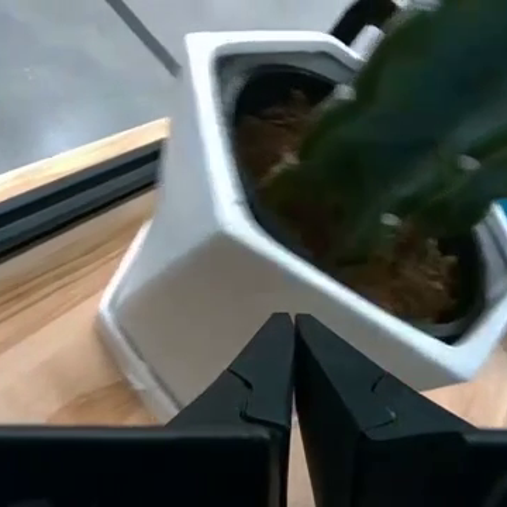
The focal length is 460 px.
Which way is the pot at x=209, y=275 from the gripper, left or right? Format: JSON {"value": "left"}
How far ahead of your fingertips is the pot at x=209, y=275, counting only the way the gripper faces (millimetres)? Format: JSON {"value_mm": 20}
